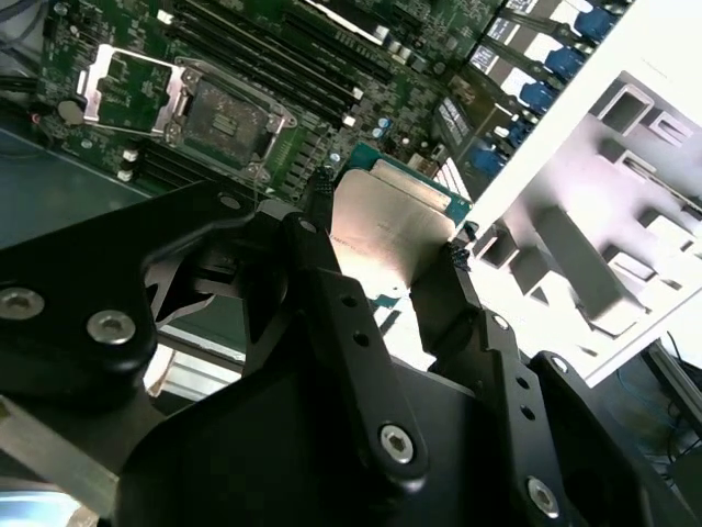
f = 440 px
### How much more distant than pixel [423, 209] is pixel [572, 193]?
259 mm

